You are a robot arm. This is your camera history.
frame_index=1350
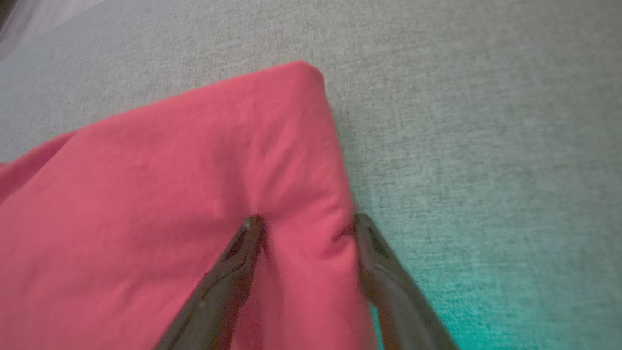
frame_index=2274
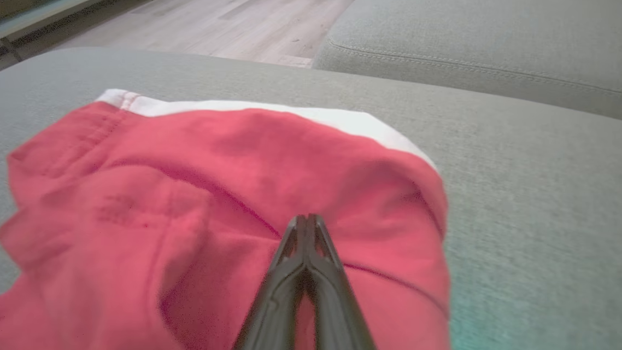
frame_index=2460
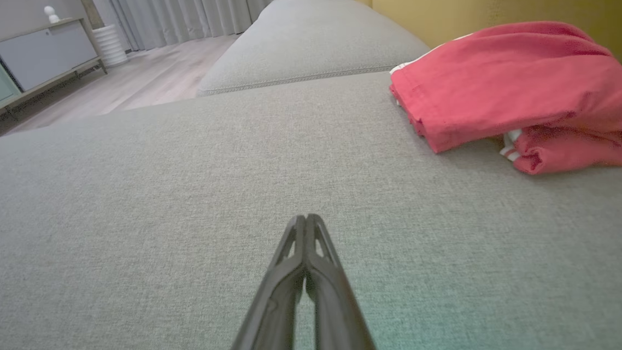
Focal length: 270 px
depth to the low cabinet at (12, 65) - 171.5 cm
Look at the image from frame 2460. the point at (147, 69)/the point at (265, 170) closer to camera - the point at (265, 170)
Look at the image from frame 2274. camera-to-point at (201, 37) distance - 137.5 cm
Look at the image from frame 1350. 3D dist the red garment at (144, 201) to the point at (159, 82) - 9.3 cm
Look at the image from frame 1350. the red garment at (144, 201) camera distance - 9.7 cm
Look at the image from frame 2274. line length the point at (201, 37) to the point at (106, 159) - 151.1 cm
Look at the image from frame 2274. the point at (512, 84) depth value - 33.1 cm
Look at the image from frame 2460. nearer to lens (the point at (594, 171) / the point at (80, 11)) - the point at (594, 171)
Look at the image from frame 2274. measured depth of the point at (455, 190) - 14.0 cm
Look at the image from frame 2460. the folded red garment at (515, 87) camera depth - 20.0 cm
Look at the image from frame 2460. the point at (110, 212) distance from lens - 19.7 cm
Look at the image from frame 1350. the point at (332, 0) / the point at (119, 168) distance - 13.0 cm
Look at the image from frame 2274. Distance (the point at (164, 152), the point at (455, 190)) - 13.7 cm
